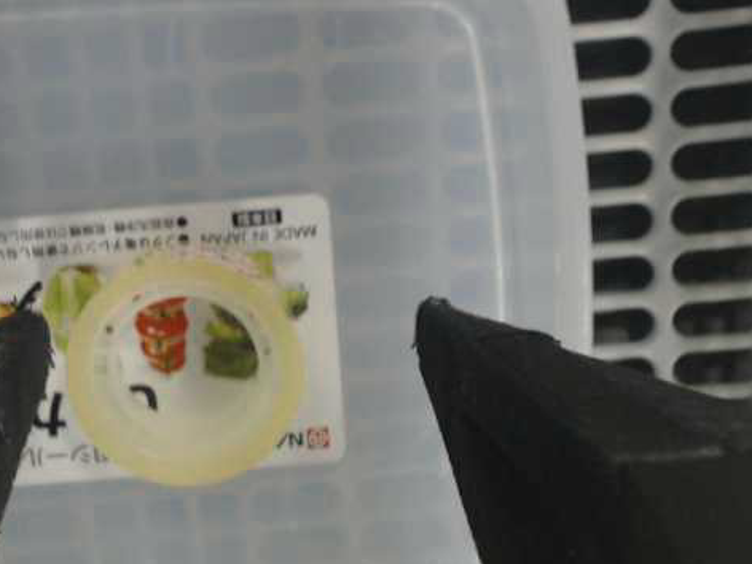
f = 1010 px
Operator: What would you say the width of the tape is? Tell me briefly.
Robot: Close to 4.3 cm.
